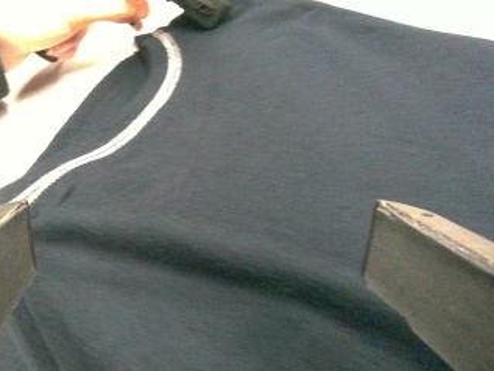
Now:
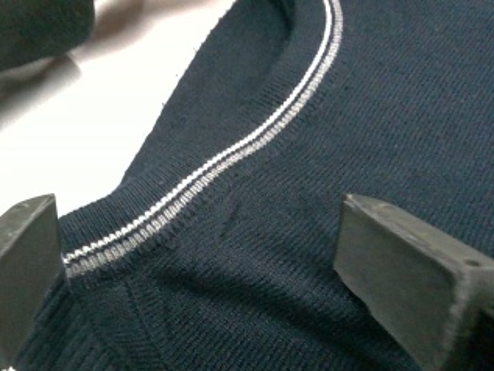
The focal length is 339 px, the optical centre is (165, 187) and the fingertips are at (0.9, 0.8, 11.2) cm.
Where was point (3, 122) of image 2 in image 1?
out of view
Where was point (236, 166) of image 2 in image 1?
[80, 168]
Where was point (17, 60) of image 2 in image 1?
out of view
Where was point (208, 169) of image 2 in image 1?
[62, 169]
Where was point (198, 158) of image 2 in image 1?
[62, 163]
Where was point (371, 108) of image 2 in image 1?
[182, 131]
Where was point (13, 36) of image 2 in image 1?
out of view
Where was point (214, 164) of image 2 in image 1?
[67, 166]
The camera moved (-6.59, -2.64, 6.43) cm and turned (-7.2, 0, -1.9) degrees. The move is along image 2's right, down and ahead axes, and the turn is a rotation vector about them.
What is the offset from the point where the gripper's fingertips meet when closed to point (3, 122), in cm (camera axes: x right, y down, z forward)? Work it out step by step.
Match in image 1: out of view, so can't triangulate
Depth by eye ≈ 16.7 cm
Right of the camera = (x - centre x) × depth / focal length = (3 - 165) × 16.7 / 339 = -8.0 cm
Down from the camera = (y - centre y) × depth / focal length = (122 - 187) × 16.7 / 339 = -3.2 cm
Offset = (right, down, depth) - fingertips = (-8.0, -3.2, 16.7) - (0.9, 0.8, 11.2) = (-8.9, -4.0, 5.5) cm
Between the fingers? no
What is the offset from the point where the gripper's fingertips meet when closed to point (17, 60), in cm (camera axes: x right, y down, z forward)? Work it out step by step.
Match in image 1: out of view, so can't triangulate
Depth by eye ≈ 15.0 cm
Right of the camera = (x - centre x) × depth / focal length = (17 - 165) × 15.0 / 339 = -6.5 cm
Down from the camera = (y - centre y) × depth / focal length = (60 - 187) × 15.0 / 339 = -5.6 cm
Offset = (right, down, depth) - fingertips = (-6.5, -5.6, 15.0) - (0.9, 0.8, 11.2) = (-7.4, -6.4, 3.8) cm
Between the fingers? no
